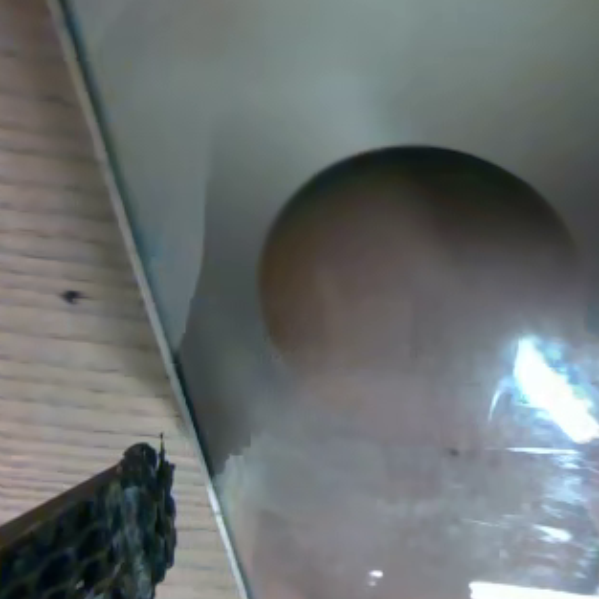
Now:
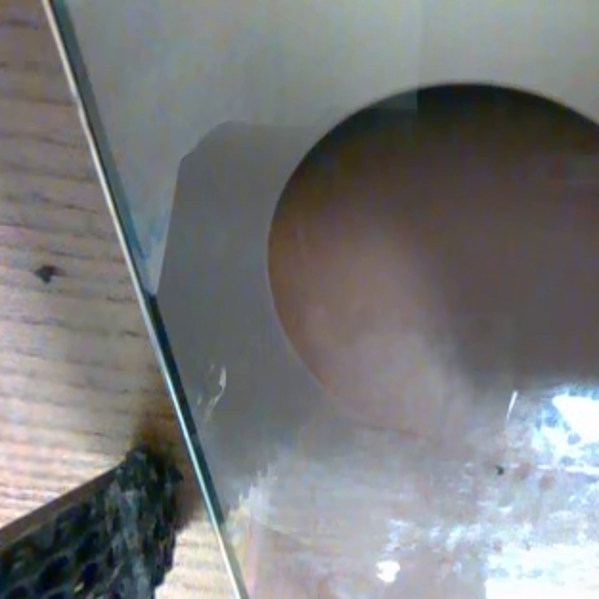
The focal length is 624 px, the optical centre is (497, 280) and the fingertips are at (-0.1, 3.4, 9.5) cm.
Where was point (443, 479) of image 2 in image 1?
[407, 463]
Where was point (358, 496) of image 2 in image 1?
[337, 480]
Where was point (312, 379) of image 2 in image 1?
[298, 381]
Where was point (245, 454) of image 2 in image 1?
[242, 444]
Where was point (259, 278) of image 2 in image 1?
[251, 298]
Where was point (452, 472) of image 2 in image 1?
[415, 457]
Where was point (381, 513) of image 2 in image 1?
[357, 494]
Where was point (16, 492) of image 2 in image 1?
[39, 485]
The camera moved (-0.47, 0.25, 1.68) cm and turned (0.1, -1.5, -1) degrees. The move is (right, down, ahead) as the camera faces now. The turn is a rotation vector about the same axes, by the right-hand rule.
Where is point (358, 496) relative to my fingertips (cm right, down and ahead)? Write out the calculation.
Same point in image 1: (337, 480)
Lens distortion: small
Without the rotation = (337, 480) rotated by (-0.1, 1.5, 1) degrees = (351, 477)
Parallax in y = 477 − 496 = -19 px
Pixels from centre = 477 − 280 = 197 px
Depth = (focal length × move down − pixels from centre × move ahead) / parallax = (624 × 0.25 − 197 × 1.68) / (-19) = (156 − 330.96) / (-19) = -174.96 / (-19) = 9.2 cm
Right of the camera = (x − centre x) × depth / focal length = (358 − 497) × 9.2 / 624 = -2.0 cm
Down from the camera = (y − centre y) × depth / focal length = (496 − 280) × 9.2 / 624 = 3.2 cm
Offset = (right, down, depth) − fingertips = (-2.0, 3.2, 9.2) − (-0.1, 3.4, 9.5) = (-1.9, -0.2, -0.3) cm
Between the fingers? yes
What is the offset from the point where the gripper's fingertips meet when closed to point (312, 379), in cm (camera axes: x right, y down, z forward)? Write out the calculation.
Same point in image 1: (298, 381)
Lens distortion: small
Without the rotation = (298, 381) rotated by (-0.1, 1.5, 1) degrees = (314, 378)
Parallax in x = 314 − 312 = 2 px, too small to triangulate
Depth ≈ 8.6 cm
Right of the camera = (x − centre x) × depth / focal length = (312 − 497) × 8.6 / 624 = -2.5 cm
Down from the camera = (y − centre y) × depth / focal length = (379 − 280) × 8.6 / 624 = 1.4 cm
Offset = (right, down, depth) − fingertips = (-2.5, 1.4, 8.6) − (-0.1, 3.4, 9.5) = (-2.4, -2.0, -0.9) cm
Between the fingers? no
